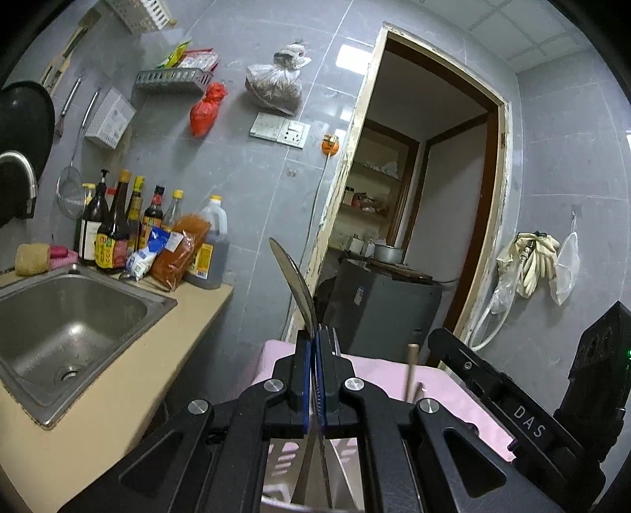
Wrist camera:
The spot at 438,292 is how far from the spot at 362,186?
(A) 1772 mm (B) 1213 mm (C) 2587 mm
B
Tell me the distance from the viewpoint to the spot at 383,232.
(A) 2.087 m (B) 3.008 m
A
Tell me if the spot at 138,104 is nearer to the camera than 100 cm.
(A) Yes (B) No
A
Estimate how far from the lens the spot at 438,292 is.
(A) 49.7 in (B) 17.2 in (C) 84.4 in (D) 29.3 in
A
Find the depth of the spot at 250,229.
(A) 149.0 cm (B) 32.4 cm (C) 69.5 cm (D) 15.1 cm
C
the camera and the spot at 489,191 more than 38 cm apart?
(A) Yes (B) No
A
